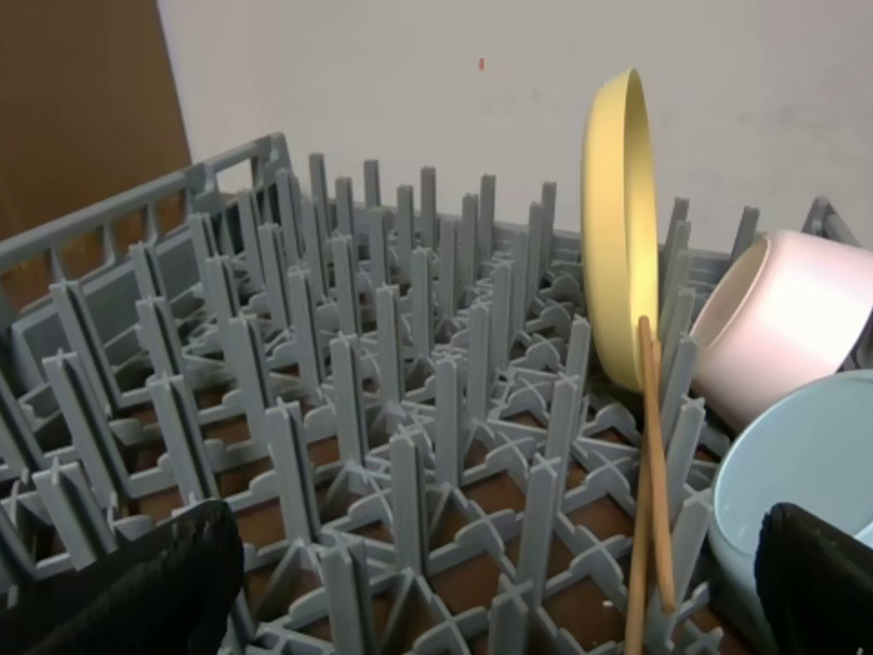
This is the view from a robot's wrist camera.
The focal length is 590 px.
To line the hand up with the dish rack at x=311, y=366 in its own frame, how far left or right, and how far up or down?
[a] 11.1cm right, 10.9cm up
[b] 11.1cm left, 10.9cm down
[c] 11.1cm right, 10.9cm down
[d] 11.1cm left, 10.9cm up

[b]

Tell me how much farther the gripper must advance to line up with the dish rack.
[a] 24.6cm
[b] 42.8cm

[a]

